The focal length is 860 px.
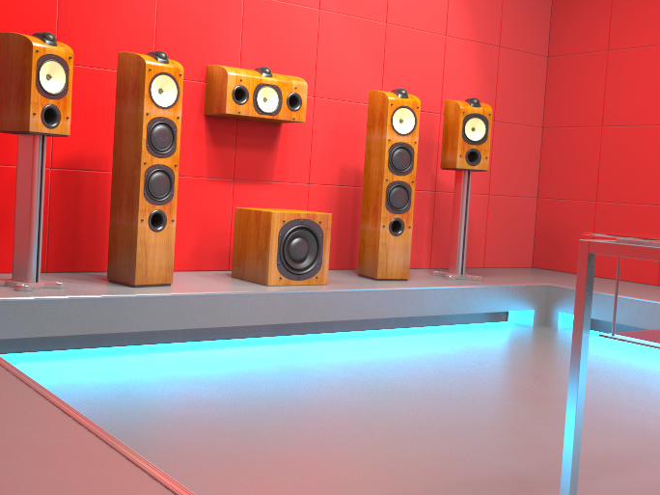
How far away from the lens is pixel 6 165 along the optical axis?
392cm

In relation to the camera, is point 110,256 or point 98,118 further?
point 98,118

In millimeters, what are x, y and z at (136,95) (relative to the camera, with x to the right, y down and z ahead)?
(-849, -669, 3729)

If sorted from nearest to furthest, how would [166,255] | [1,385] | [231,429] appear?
[1,385]
[231,429]
[166,255]

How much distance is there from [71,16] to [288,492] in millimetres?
2807

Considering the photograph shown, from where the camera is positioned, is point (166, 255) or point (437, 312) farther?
point (437, 312)

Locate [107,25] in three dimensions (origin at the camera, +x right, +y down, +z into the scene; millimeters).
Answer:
(-1086, -1083, 4139)

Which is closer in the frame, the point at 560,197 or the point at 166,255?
the point at 166,255

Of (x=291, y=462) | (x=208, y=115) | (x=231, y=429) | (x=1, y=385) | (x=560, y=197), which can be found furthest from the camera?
(x=560, y=197)

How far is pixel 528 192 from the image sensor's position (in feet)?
19.9

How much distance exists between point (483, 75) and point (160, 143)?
107 inches

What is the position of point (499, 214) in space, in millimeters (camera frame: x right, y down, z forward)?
(1166, -227, 5909)

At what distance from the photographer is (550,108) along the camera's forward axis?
6039mm

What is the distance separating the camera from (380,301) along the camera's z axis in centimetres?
430

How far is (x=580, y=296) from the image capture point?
5.68 feet

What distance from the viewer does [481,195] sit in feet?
19.0

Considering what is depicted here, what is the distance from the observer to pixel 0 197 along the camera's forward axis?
3.92 meters

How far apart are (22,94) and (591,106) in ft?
12.5

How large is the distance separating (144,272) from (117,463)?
7.71 ft

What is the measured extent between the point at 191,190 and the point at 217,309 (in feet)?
3.17

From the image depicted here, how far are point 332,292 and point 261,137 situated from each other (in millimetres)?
1092

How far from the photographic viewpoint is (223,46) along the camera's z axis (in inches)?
178

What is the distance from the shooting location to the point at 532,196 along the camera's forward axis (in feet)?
20.0
